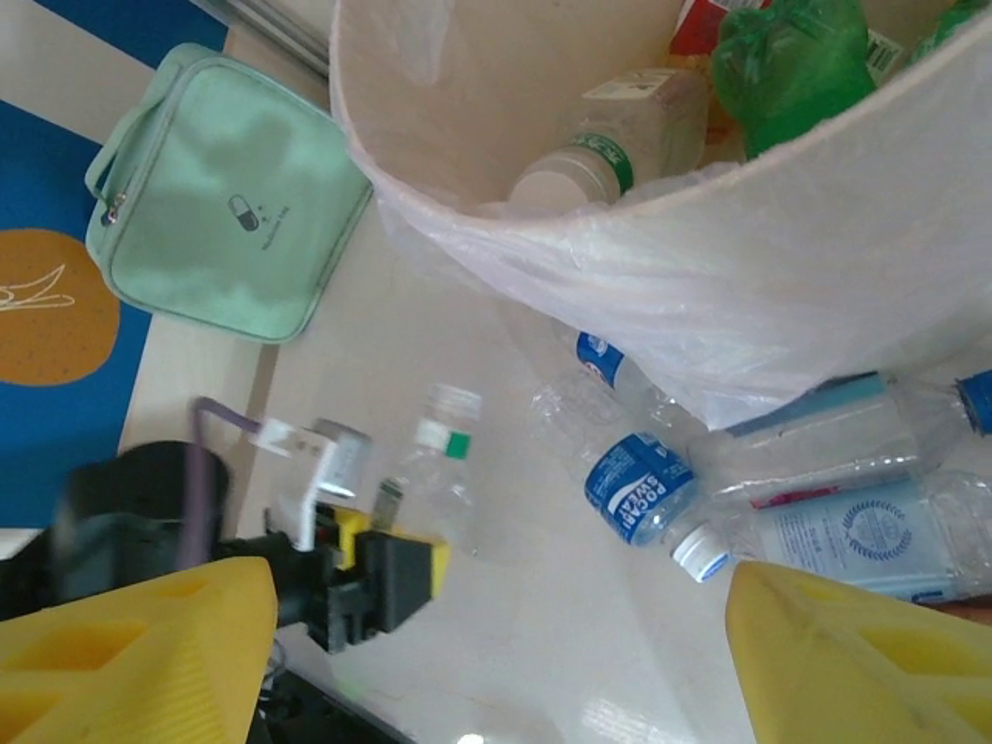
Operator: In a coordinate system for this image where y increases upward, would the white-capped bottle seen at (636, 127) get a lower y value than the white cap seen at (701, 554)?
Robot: no
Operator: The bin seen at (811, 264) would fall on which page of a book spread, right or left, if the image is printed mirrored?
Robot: left
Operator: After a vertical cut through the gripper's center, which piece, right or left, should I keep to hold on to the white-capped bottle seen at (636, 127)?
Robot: right
